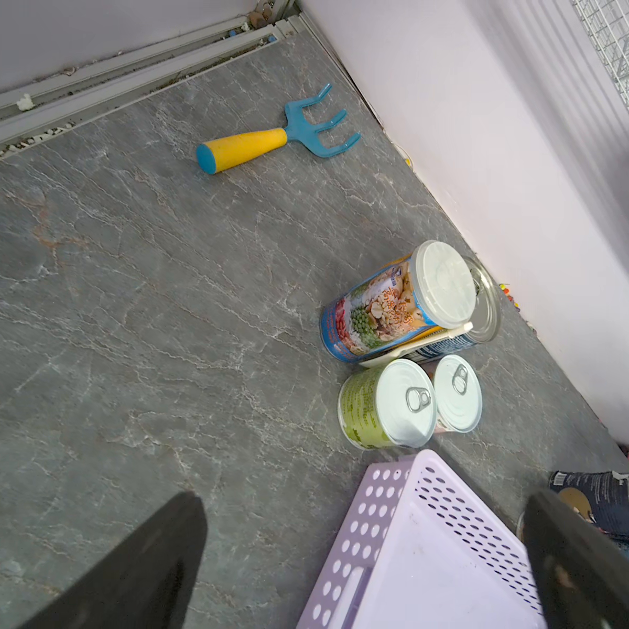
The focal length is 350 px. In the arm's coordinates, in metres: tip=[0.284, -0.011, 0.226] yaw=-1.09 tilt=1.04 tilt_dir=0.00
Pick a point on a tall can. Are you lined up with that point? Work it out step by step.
Tall can: pixel (415, 297)
Going straight down, the gripper lands at: (171, 485)
Offset right in the image ~ 0.114 m
Offset up in the image ~ 0.120 m
Image right, in the arm's axes = (cos(yaw), sin(yaw)) = (cos(-1.09), sin(-1.09)) = (0.462, -0.887)
Image up, in the arm's axes = (-sin(yaw), cos(yaw)) = (0.887, 0.462)
Move = offset right * image right + offset up * image up = 0.114 * (0.462, -0.887) + 0.120 * (0.887, 0.462) = (0.159, -0.046) m
Goal = tip + move = (0.284, -0.011) + (0.159, -0.046) = (0.443, -0.057) m
Length of the move = sqrt(0.159**2 + (-0.046)**2) = 0.166 m
Lined up (within 0.02 m)? 0.166 >= 0.02, so no
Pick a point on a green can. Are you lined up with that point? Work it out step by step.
Green can: pixel (387, 413)
Going straight down, the gripper lands at: (171, 485)
Offset right in the image ~ 0.149 m
Offset up in the image ~ 0.053 m
Image right, in the arm's axes = (cos(yaw), sin(yaw)) = (cos(-1.09), sin(-1.09)) = (0.462, -0.887)
Image up, in the arm's axes = (-sin(yaw), cos(yaw)) = (0.887, 0.462)
Move = offset right * image right + offset up * image up = 0.149 * (0.462, -0.887) + 0.053 * (0.887, 0.462) = (0.116, -0.108) m
Goal = tip + move = (0.284, -0.011) + (0.116, -0.108) = (0.400, -0.119) m
Length of the move = sqrt(0.116**2 + (-0.108)**2) = 0.158 m
Lined up (within 0.02 m)? 0.158 >= 0.02, so no
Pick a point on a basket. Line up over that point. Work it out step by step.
Basket: pixel (425, 560)
Going straight down, the gripper lands at: (171, 485)
Offset right in the image ~ 0.244 m
Offset up in the image ~ -0.067 m
Image right, in the arm's axes = (cos(yaw), sin(yaw)) = (cos(-1.09), sin(-1.09)) = (0.462, -0.887)
Image up, in the arm's axes = (-sin(yaw), cos(yaw)) = (0.887, 0.462)
Move = offset right * image right + offset up * image up = 0.244 * (0.462, -0.887) + (-0.067) * (0.887, 0.462) = (0.053, -0.247) m
Goal = tip + move = (0.284, -0.011) + (0.053, -0.247) = (0.337, -0.258) m
Length of the move = sqrt(0.053**2 + (-0.247)**2) = 0.253 m
Lined up before moving (within 0.02 m)? 0.253 >= 0.02, so no
